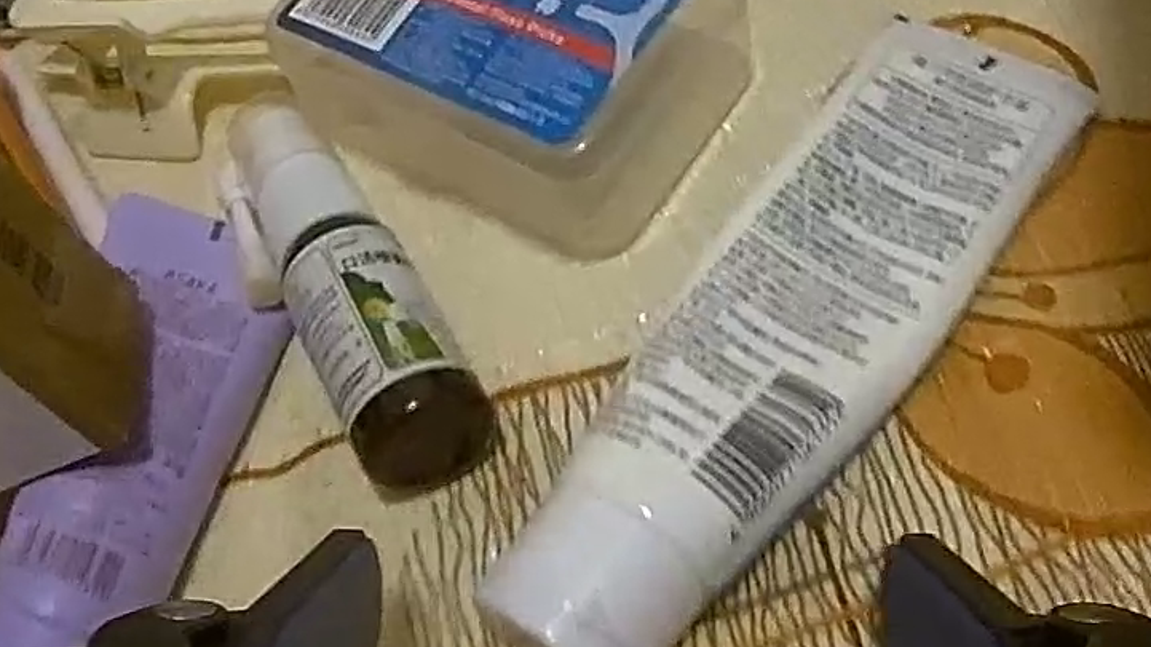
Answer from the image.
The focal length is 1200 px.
<question>After rotating the picture half a turn, is the small brown bottle seen at (406, 393) on the right or left of the white tube seen at (850, 264)?
(A) left (B) right</question>
<answer>(B) right</answer>
<question>Reading the image from its right edge, does the white tube seen at (850, 264) come later than the small brown bottle seen at (406, 393)?
(A) yes (B) no</question>
<answer>(B) no</answer>
